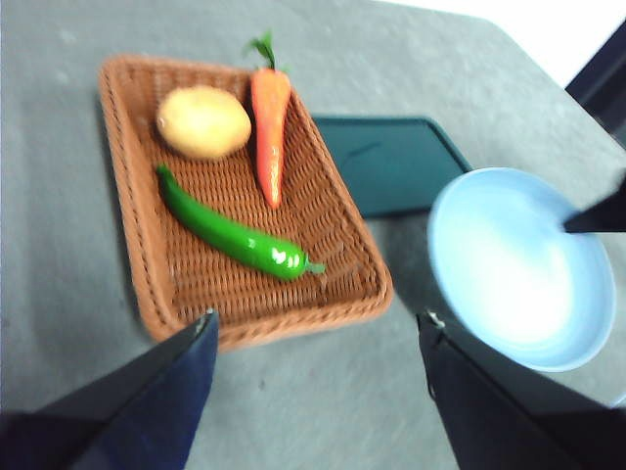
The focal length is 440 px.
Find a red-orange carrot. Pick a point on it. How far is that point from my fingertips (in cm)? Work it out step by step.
Where the fingertips would meet: pixel (320, 325), depth: about 13.3 cm
Red-orange carrot: pixel (270, 85), depth: about 44.5 cm
Ahead = object depth - fingertip depth = 44.5 - 13.3 = 31.2 cm
Right of the fingertips: about -5.0 cm
Down from the fingertips: about -17.7 cm
Total distance = sqrt(ahead^2 + right^2 + down^2) = sqrt(31.2^2 + (-5.0)^2 + (-17.7)^2) = 36.2 cm
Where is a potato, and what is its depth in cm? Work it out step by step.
Pixel: (202, 121)
Edge pixels: (156, 122), (249, 122)
Apparent size = 249 - 156 = 93 px
True size: about 8.5 cm
Distance from the camera = focal length * true size / apparent size = 440 * 8.5 / 93 = 40.2 cm
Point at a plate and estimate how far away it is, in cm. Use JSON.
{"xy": [529, 284], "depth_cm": 43.6}
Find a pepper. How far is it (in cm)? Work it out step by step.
Pixel: (277, 257)
Edge pixels: (160, 188), (301, 273)
Apparent size = sqrt((301 - 160)^2 + (273 - 188)^2) = 165 px
True size: about 14.1 cm
Distance from the camera = focal length * true size / apparent size = 440 * 14.1 / 165 = 37.6 cm
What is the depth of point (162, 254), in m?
0.35
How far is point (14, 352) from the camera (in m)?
0.29
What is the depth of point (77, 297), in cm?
32.6
